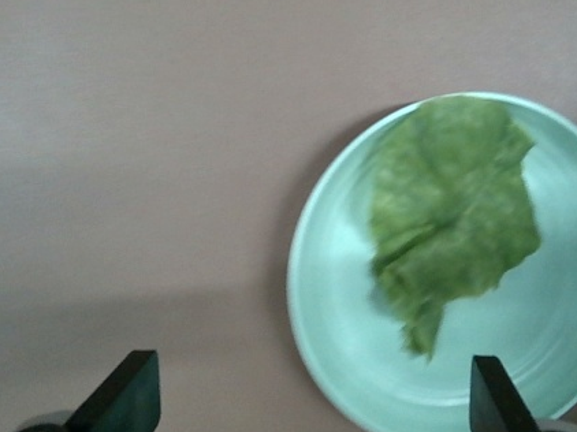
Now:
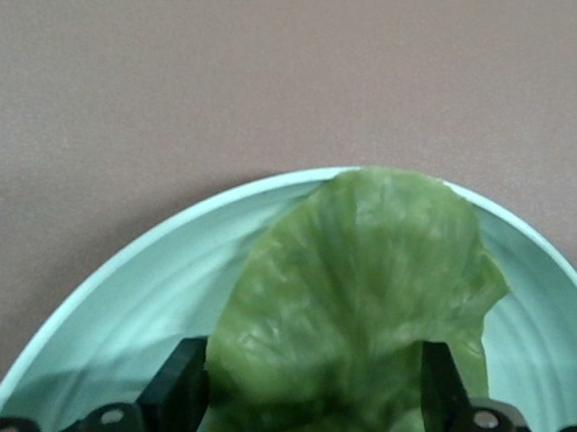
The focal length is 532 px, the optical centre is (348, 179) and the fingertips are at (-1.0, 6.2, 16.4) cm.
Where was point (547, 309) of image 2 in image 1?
[562, 149]
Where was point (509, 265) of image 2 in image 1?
[533, 129]
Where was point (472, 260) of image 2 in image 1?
[505, 133]
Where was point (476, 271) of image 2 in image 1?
[509, 138]
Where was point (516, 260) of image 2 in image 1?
[537, 126]
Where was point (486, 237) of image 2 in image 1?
[515, 117]
